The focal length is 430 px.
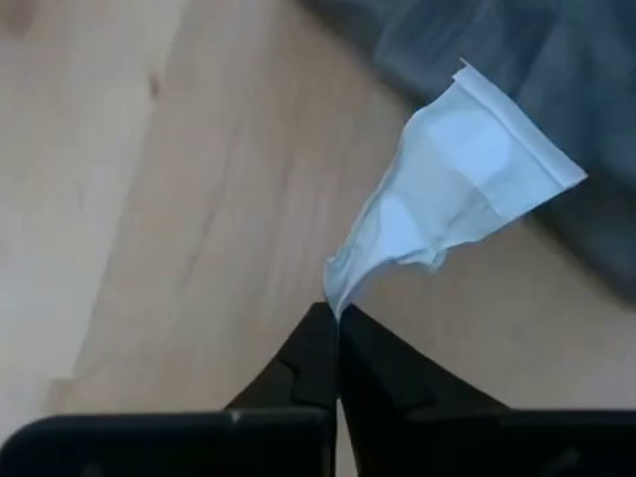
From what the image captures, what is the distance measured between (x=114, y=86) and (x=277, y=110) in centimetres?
5.3

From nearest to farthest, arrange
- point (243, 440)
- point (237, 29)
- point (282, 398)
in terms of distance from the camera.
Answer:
point (243, 440), point (282, 398), point (237, 29)

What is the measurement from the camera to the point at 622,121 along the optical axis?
12.9 centimetres

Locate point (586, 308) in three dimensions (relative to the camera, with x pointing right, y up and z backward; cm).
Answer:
(8.2, -2.1, -13.5)

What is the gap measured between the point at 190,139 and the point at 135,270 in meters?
0.04

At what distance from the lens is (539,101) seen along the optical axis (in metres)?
0.13

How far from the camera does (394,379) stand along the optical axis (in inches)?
2.64

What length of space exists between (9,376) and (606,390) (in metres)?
0.17

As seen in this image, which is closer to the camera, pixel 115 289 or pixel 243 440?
pixel 243 440

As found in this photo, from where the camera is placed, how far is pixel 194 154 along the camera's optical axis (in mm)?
133

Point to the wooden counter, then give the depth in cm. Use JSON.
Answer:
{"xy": [64, 199], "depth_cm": 12.6}

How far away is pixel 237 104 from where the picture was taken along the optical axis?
138mm

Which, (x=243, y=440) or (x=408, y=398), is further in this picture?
(x=408, y=398)

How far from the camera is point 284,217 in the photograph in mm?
131

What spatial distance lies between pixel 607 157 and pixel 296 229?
92mm

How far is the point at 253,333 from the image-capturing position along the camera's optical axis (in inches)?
4.87

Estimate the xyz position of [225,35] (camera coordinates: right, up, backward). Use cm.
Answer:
(-3.1, 6.8, -14.2)

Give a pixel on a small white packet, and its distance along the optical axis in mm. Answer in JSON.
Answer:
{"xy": [460, 179], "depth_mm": 115}

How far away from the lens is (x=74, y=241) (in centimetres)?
12.4
